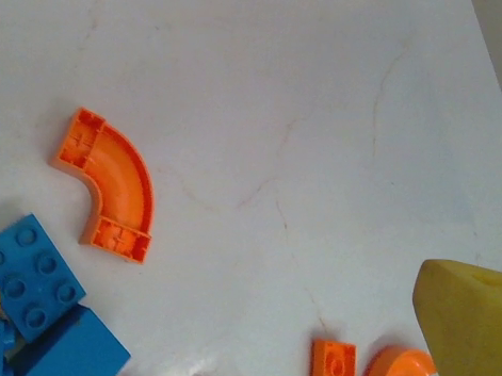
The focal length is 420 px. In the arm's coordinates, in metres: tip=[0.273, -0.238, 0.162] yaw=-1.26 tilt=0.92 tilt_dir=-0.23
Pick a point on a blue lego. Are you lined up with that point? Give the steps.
Blue lego: pixel (39, 288)
Going straight down, the gripper lands at: (53, 272)
Error right in the picture ≈ -0.005 m
Error up in the picture ≈ -0.007 m
Picture right, in the arm's axes = (cos(yaw), sin(yaw)) = (cos(-1.26), sin(-1.26)) = (0.306, -0.952)
Picture up, in the arm's axes = (-sin(yaw), cos(yaw)) = (0.952, 0.306)
Move = error right × picture right + error up × picture up = -0.005 × (0.306, -0.952) + (-0.007) × (0.952, 0.306) = (-0.008, 0.003) m
New position = tip + move = (0.273, -0.238) + (-0.008, 0.003) = (0.265, -0.235) m
Distance to move = √((-0.008)² + 0.003²) = 0.009 m
Lined up (within 0.02 m)? 0.009 < 0.02, so yes
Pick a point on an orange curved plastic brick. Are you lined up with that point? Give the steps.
Orange curved plastic brick: pixel (94, 153)
Going straight down, the gripper lands at: (53, 272)
Error right in the picture ≈ 0.018 m
Error up in the picture ≈ 0.060 m
Picture right, in the arm's axes = (cos(yaw), sin(yaw)) = (cos(-1.26), sin(-1.26)) = (0.306, -0.952)
Picture up, in the arm's axes = (-sin(yaw), cos(yaw)) = (0.952, 0.306)
Move = error right × picture right + error up × picture up = 0.018 × (0.306, -0.952) + 0.060 × (0.952, 0.306) = (0.063, 0.001) m
New position = tip + move = (0.273, -0.238) + (0.063, 0.001) = (0.336, -0.237) m
Distance to move = √(0.063² + 0.001²) = 0.063 m
Lined up (within 0.02 m)? 0.063 ≥ 0.02, so no
